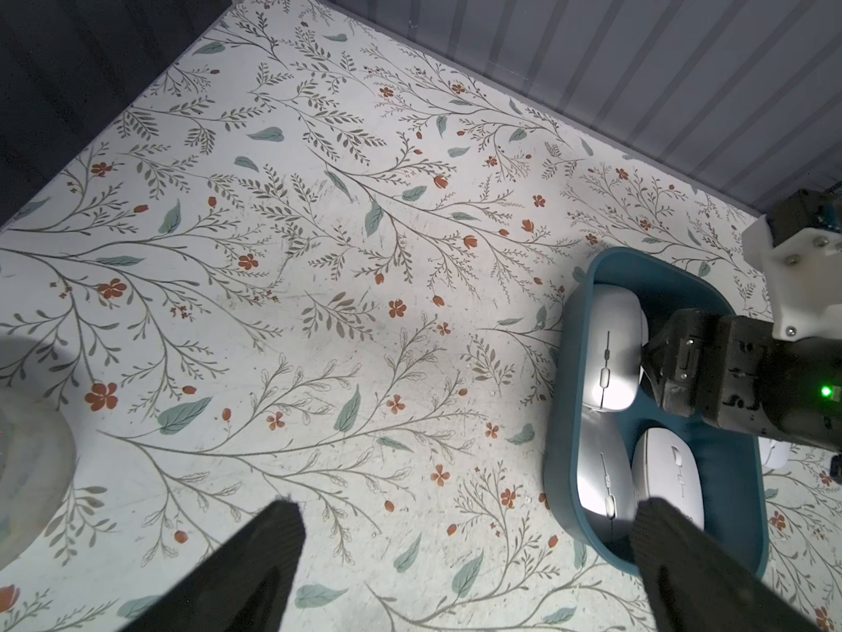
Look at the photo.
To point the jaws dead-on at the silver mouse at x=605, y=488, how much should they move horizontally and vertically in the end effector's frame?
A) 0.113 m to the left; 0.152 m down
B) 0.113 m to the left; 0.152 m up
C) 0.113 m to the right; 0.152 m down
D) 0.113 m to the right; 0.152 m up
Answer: C)
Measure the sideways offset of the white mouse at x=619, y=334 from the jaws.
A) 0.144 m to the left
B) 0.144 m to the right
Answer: B)
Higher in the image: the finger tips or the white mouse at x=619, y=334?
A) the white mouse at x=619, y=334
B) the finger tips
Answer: A)
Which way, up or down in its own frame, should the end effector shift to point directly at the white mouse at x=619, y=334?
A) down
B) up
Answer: A)
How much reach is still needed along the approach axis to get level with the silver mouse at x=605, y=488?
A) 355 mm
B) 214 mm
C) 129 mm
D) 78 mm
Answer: C)
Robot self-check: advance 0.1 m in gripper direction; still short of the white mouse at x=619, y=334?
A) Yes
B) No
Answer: A)
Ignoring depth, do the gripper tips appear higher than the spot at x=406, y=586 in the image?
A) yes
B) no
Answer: A)
